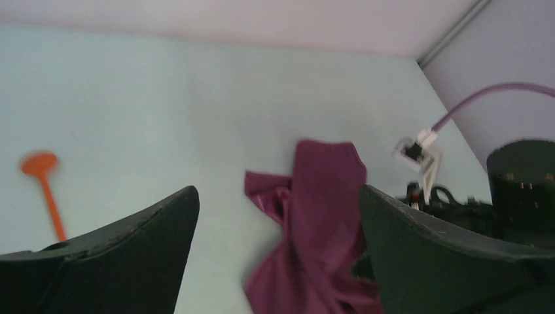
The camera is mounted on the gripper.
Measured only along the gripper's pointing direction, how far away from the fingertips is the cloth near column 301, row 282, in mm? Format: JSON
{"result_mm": 38}
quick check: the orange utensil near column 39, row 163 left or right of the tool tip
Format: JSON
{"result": "left"}
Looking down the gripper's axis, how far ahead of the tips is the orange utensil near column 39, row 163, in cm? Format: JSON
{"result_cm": 16.3}
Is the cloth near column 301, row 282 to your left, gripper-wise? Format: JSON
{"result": false}
